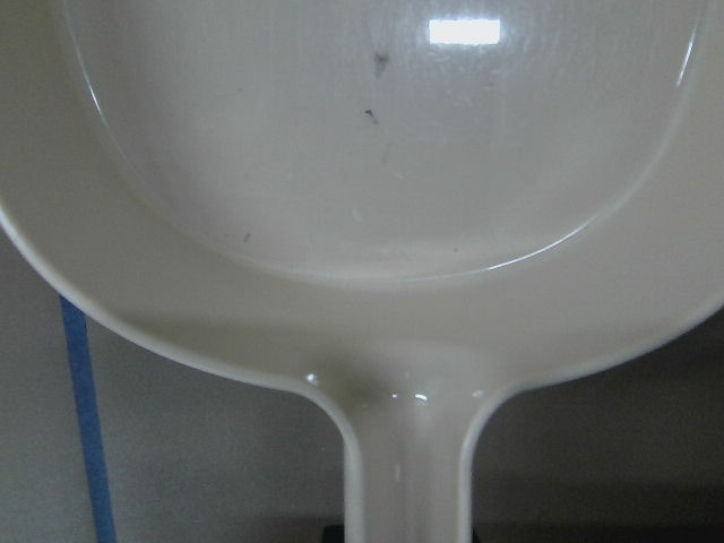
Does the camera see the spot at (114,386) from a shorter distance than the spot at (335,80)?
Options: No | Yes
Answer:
No
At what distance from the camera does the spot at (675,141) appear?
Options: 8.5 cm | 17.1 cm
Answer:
17.1 cm
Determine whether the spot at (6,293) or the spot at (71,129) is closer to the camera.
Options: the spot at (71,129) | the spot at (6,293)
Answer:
the spot at (71,129)
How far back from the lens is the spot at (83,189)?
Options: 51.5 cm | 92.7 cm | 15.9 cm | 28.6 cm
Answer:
15.9 cm
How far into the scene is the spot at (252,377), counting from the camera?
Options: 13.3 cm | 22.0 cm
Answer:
13.3 cm
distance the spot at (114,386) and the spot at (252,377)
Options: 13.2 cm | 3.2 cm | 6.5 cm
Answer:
13.2 cm
